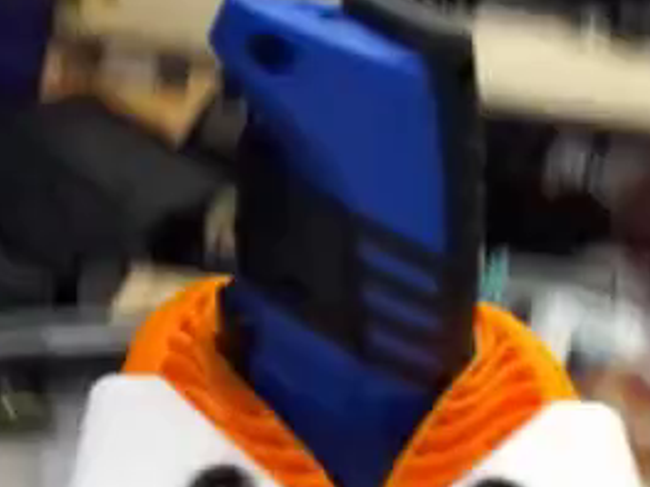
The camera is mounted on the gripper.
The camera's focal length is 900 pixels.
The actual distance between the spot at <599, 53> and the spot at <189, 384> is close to 3059 mm.
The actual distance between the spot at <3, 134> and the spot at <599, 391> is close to 843 mm.
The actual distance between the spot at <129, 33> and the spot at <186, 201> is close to 1267 mm.
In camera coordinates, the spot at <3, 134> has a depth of 1234 mm.
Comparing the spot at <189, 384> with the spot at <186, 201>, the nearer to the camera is the spot at <189, 384>.
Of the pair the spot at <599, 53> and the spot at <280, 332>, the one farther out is the spot at <599, 53>.
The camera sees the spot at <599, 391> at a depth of 861 mm.
